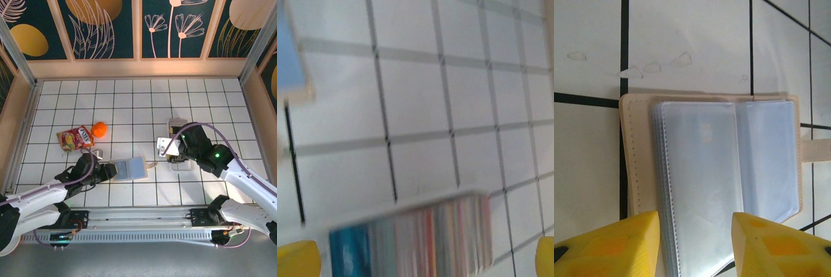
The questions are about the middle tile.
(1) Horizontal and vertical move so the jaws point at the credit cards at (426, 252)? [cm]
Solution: Right 0.4cm, then down 12.5cm.
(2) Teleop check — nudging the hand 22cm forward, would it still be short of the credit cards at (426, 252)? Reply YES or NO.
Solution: NO.
